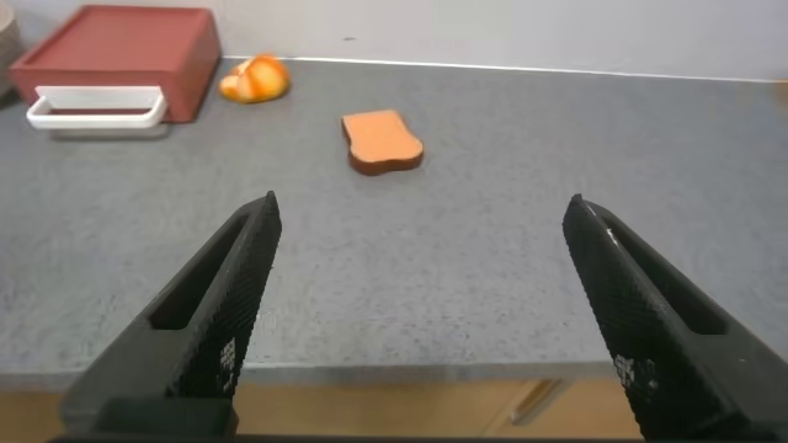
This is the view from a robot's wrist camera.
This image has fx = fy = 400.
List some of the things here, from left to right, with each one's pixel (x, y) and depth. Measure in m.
- red box: [176, 51], 0.549 m
- orange toy bread roll: [261, 78], 0.586 m
- toy bread slice: [381, 142], 0.521 m

